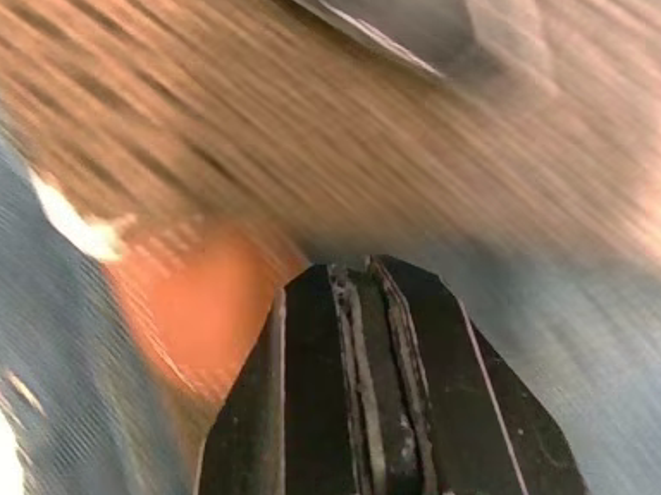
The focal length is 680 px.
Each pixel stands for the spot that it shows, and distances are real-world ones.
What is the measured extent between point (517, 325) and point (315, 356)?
42 mm

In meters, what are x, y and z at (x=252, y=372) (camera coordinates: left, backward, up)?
(0.008, -0.068, -0.012)

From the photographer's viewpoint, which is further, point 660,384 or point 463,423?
point 660,384

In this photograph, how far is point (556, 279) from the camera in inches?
3.89

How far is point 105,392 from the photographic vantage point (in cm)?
12.1

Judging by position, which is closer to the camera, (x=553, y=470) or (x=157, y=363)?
(x=553, y=470)

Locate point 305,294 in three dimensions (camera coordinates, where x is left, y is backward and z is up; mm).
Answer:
(3, -77, -5)

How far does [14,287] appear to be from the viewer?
133 mm

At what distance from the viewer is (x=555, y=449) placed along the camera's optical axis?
0.06 meters

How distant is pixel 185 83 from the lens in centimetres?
9.3

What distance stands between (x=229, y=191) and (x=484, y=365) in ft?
0.14

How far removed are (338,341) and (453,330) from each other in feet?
0.04

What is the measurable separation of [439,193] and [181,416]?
5.4 centimetres

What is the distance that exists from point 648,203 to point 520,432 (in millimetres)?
50

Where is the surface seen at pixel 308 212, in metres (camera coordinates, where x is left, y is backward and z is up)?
(0.003, -0.093, 0.005)

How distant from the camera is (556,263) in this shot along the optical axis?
0.323ft

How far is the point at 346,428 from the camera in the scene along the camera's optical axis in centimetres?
6.2

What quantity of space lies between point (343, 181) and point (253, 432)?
4.2cm

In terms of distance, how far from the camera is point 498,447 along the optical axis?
0.203ft

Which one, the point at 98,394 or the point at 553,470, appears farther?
the point at 98,394

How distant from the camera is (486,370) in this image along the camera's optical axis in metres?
0.07
